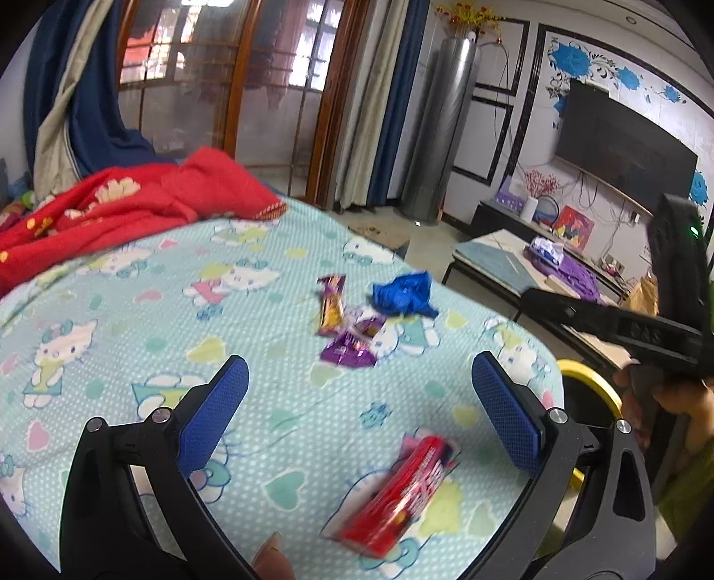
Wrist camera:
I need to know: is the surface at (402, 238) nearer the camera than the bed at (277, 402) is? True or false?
false

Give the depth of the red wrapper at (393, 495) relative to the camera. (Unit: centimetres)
13

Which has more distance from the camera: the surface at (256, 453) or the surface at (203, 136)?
surface at (203, 136)

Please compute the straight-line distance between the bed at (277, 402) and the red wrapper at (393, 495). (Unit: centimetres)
11

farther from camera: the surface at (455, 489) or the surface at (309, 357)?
surface at (309, 357)

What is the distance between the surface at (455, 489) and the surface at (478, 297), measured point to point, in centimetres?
82

